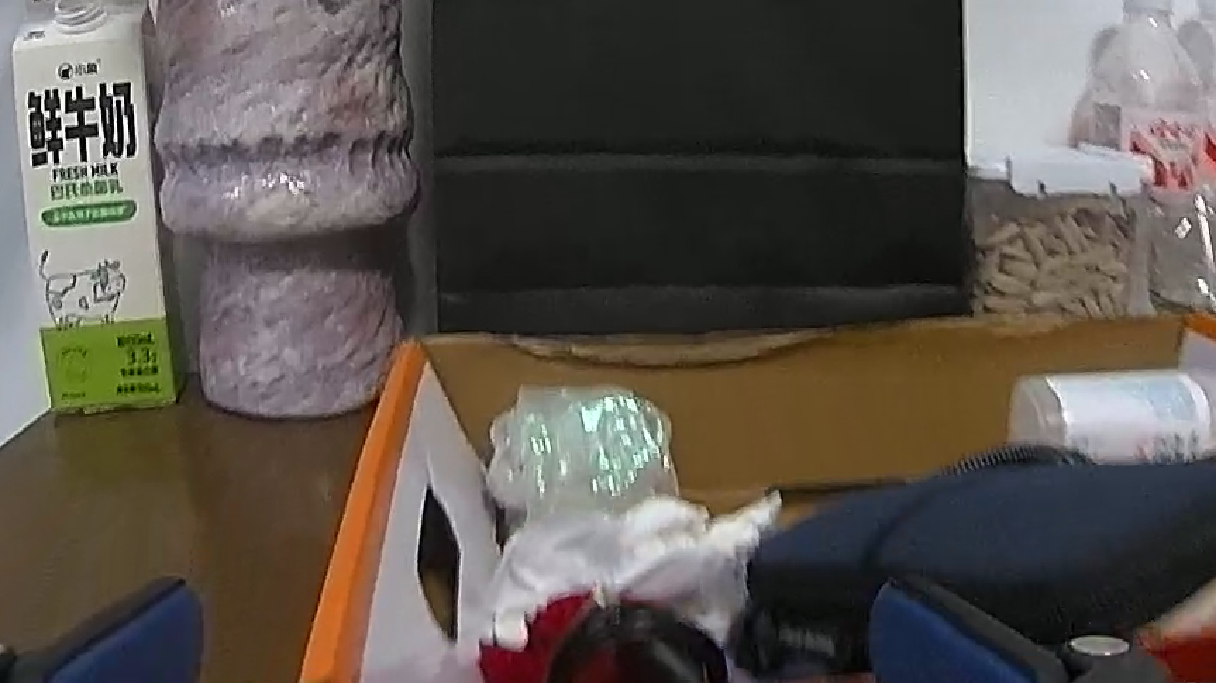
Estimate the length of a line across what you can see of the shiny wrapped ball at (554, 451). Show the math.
Real size ≈ 6.2 cm
Endpoints: (488, 462), (670, 432)
Size in pixels = √((670 − 488)² + (462 − 432)²) = 184 px
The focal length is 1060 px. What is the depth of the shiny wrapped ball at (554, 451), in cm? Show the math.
Depth = focal length × real size ÷ size in pixels = 1060 × 6.2 ÷ 184 = 35.7 cm
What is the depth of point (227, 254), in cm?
51.3
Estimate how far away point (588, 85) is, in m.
0.484
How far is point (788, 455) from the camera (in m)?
0.404
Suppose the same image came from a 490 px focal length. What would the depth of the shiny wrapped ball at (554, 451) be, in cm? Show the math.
Depth = focal length × real size ÷ size in pixels = 490 × 6.2 ÷ 184 = 16.5 cm
